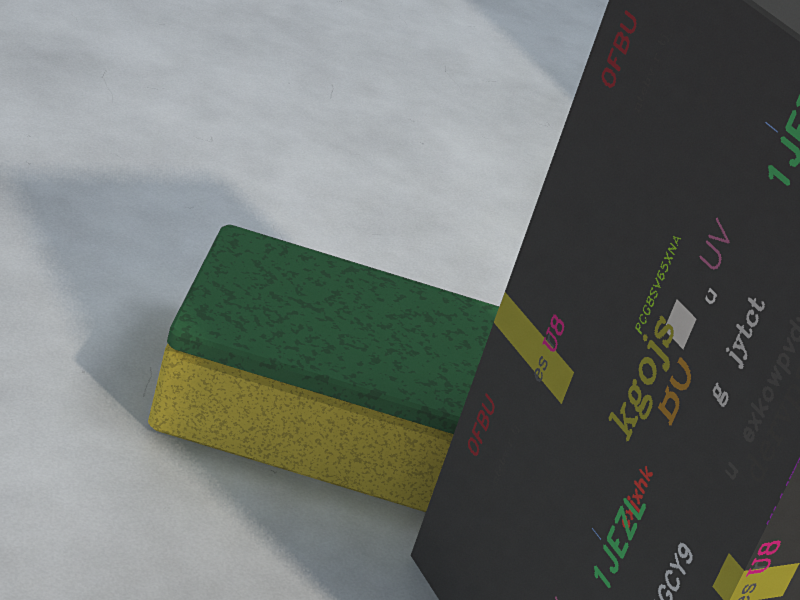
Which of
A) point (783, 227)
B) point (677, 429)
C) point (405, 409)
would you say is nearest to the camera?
point (783, 227)

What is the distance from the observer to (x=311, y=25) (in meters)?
0.735

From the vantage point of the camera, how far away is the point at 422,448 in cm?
43.3

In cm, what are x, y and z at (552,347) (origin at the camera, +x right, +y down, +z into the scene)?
(3.5, 1.1, 36.8)

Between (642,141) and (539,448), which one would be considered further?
(539,448)

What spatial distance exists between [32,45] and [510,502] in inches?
13.41

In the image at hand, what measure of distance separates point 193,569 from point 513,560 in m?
0.081

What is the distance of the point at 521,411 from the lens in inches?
14.94

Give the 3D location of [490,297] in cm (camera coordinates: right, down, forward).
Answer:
(3.2, -0.1, 56.1)

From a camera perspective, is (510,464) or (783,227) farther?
(510,464)

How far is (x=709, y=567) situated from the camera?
323 millimetres

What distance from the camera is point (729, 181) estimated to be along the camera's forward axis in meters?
0.315

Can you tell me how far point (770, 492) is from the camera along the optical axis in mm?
307

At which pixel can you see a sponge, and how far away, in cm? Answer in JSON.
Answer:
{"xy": [320, 366], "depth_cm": 43.0}

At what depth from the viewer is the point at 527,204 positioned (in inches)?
24.99

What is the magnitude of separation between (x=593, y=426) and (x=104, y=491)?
137 mm

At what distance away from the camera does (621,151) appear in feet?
1.130

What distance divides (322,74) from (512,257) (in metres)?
0.149
